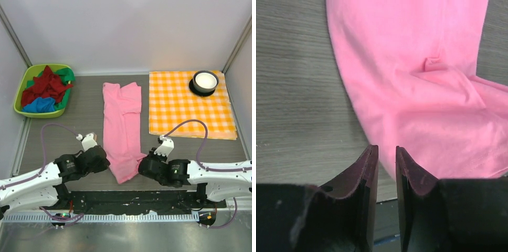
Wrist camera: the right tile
Operator: How far are you from the pink cloth at (x=432, y=99)? Measure from the fingertips. Answer in centimetres. Return JSON.
Robot: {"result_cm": 9.3}
